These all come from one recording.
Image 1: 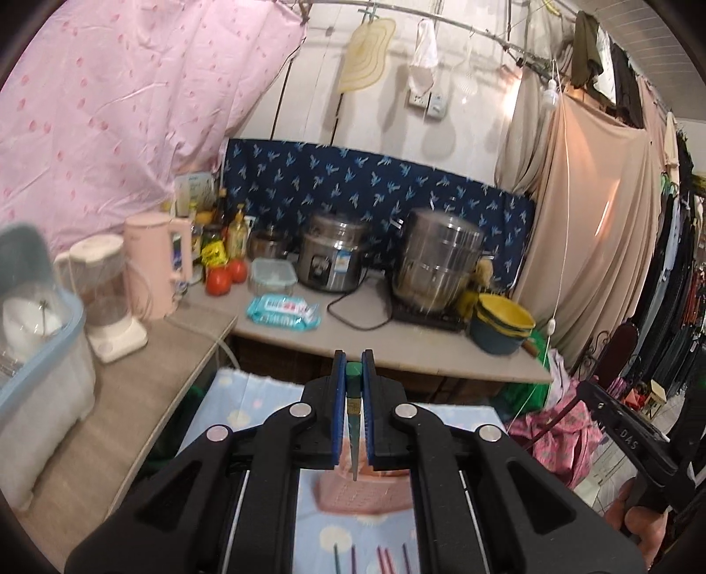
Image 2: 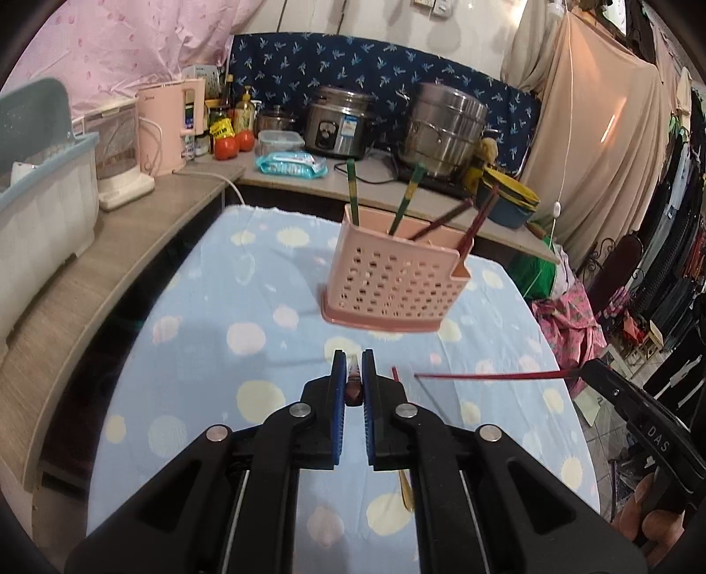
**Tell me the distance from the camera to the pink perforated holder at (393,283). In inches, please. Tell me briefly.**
12.9in.

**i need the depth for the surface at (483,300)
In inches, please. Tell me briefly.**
Close to 19.7in.

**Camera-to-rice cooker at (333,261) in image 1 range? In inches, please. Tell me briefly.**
Its depth is about 35.6in.

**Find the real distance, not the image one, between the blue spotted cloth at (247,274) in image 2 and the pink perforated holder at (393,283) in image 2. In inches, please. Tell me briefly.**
8.6in or so.

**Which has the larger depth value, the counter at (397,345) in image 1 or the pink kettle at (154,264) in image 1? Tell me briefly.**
I'd go with the counter.

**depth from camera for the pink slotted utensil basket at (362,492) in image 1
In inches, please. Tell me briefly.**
Somewhere near 11.0in.

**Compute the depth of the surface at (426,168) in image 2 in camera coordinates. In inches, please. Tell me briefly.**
32.8in from the camera.

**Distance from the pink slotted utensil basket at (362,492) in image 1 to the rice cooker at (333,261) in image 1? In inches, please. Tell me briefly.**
28.4in or so.

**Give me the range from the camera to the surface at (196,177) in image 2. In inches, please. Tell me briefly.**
I'd estimate 21.0in.

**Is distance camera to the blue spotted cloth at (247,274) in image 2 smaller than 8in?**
No.

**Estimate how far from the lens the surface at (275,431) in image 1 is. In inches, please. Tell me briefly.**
Around 2.5in.

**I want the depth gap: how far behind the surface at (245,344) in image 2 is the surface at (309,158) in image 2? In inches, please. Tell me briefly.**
Roughly 16.8in farther from the camera.

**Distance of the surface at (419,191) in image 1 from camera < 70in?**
Yes.

